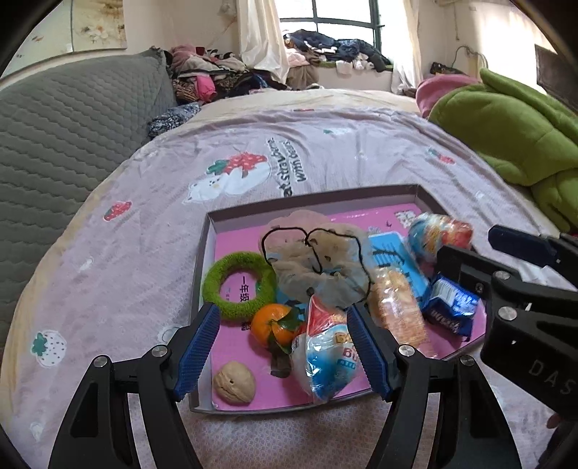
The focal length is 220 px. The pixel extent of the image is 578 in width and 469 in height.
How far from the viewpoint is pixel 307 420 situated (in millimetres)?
131

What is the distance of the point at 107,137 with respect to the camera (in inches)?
22.90

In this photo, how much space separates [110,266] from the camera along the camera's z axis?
0.826ft

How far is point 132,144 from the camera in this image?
73.8cm

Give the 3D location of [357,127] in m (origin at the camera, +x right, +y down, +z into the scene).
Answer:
(0.190, -0.316, 0.504)

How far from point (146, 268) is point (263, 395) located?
209mm

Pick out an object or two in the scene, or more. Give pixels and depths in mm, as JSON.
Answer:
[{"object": "egg", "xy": [327, 355], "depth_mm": 123}, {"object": "tray", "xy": [202, 274], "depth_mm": 217}]

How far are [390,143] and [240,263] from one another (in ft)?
1.415

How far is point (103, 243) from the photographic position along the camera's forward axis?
0.288 metres

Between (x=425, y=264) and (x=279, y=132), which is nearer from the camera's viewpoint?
(x=425, y=264)

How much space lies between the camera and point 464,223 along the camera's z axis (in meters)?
0.181

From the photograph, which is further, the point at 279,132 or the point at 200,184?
the point at 279,132

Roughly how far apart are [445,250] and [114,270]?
36.2 centimetres

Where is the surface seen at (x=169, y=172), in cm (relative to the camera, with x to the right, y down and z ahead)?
(-25.3, -16.4, 42.3)

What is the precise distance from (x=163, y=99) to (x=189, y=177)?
109.7cm

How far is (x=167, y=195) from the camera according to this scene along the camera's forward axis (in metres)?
0.357

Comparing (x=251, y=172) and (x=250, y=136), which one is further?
(x=250, y=136)

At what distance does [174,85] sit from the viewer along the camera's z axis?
1125 millimetres
